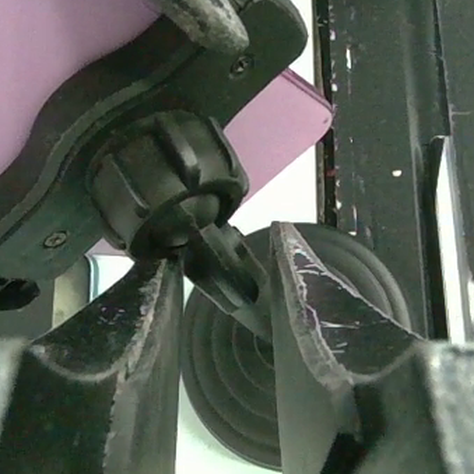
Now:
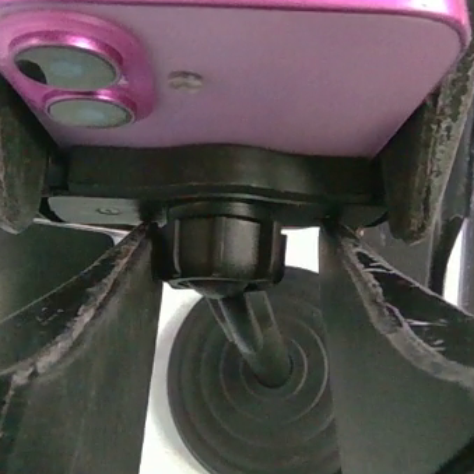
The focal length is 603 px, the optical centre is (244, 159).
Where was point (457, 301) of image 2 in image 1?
[454, 232]
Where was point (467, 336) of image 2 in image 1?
on the gripper
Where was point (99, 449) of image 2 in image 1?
on the gripper
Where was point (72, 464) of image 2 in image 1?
on the gripper
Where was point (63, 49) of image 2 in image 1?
moved
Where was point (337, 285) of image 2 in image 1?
on the gripper
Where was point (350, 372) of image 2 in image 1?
on the gripper
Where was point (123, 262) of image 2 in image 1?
on the gripper
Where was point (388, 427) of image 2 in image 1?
on the gripper
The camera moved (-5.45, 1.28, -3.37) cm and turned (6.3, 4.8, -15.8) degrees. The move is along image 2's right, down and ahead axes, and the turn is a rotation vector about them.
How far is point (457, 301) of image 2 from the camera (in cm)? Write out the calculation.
Match in image 1: (454, 232)
Lens distortion: small
With the camera's turn undone = (454, 232) rotated by (-6.3, -4.8, 15.8) degrees = (367, 345)
Parallax in x = 367 - 457 = -90 px
Pixels from centre = 367 - 244 = 123 px
Depth = (focal length * move right - pixels from centre * move ahead) / parallax = (603 * (-5.45) - 123 * (-3.37)) / (-90) = (-3286.35 - (-414.51)) / (-90) = -2871.84 / (-90) = 31.9 cm
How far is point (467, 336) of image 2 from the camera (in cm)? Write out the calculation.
Match in image 1: it moves with the camera, so can't triangulate
Estimated depth ≈ 7.8 cm
